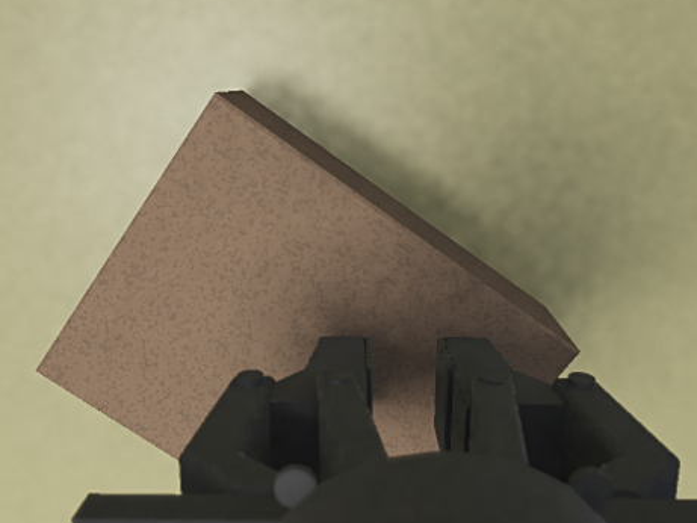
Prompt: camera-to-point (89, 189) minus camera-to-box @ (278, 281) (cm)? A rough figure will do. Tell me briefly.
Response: 3 centimeters.

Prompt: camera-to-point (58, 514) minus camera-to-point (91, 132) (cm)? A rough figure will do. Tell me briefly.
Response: 3 centimeters.

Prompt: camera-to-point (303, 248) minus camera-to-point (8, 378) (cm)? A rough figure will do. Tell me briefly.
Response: -5 centimeters.

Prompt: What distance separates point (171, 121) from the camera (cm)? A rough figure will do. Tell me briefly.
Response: Looks like 16 centimeters.

